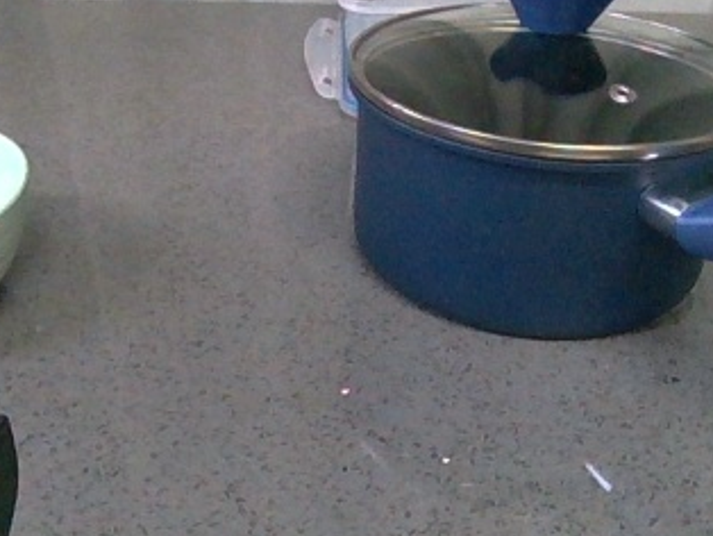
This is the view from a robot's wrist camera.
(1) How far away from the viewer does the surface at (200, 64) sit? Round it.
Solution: It's roughly 0.63 metres from the lens.
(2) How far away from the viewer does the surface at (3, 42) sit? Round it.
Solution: It's roughly 0.67 metres from the lens.
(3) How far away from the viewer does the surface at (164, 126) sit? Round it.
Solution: It's roughly 0.54 metres from the lens.
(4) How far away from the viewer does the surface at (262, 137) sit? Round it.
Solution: It's roughly 0.53 metres from the lens.
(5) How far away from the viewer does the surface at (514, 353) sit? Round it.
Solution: It's roughly 0.37 metres from the lens.
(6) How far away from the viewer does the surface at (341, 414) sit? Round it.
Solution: It's roughly 0.33 metres from the lens.
